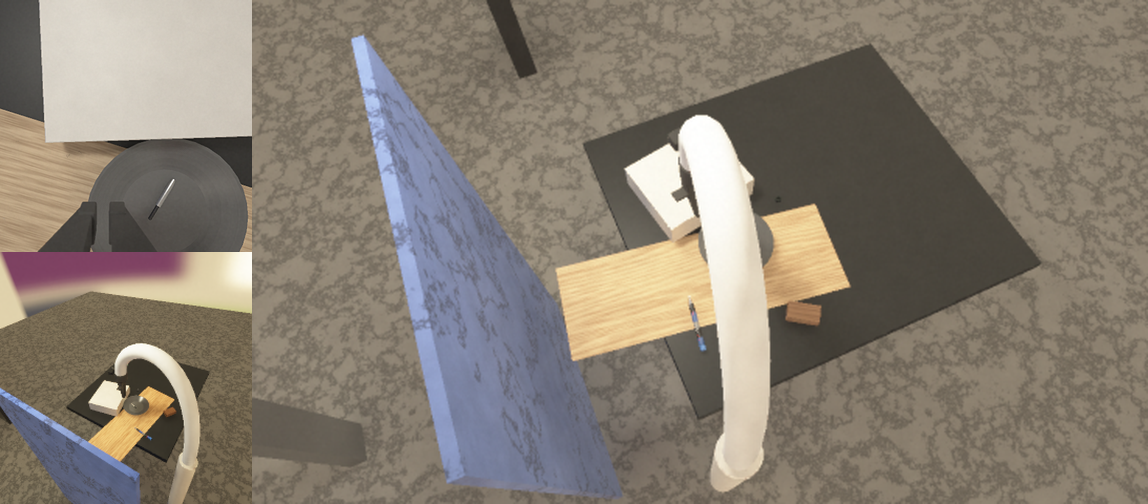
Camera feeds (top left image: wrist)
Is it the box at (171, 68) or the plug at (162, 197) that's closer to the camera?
The box, by the look of it.
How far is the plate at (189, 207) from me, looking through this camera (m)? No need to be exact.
Looks like 0.30 meters.
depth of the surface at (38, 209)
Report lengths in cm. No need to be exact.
The depth is 30 centimeters.
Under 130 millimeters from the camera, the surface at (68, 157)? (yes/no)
No
